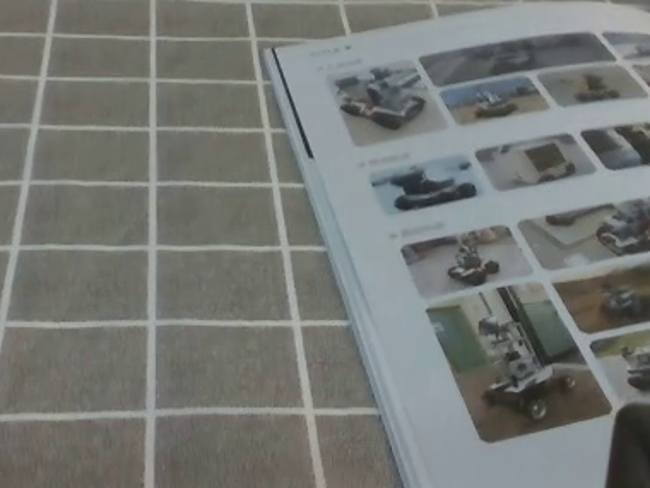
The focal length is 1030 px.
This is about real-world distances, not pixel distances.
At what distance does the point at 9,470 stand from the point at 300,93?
23.6cm

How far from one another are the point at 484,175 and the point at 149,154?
143mm

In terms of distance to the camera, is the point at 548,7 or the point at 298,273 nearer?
the point at 298,273

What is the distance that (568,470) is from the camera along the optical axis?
0.318 m

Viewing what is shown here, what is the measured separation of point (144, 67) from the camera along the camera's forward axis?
49.7cm

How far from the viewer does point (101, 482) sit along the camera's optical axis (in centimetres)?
31.2

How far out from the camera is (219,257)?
39.5 centimetres

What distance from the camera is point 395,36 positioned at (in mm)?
519

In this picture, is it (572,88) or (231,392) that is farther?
(572,88)

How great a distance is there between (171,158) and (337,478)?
17.7 cm

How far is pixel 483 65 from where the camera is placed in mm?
491

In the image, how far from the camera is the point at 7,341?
0.353 metres

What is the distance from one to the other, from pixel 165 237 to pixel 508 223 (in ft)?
0.437

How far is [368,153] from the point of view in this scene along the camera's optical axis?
0.443 m

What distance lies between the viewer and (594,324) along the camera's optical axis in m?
0.358

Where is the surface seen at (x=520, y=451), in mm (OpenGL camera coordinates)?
(60, -64, -324)

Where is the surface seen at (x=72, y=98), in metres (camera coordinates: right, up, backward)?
(-0.116, 0.067, -0.471)

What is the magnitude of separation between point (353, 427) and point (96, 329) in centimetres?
9.7

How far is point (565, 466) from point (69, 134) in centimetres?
25.4

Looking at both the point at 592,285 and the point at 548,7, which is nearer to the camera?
the point at 592,285

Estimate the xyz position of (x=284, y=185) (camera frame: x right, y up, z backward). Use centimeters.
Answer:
(-1.7, 2.5, -43.2)
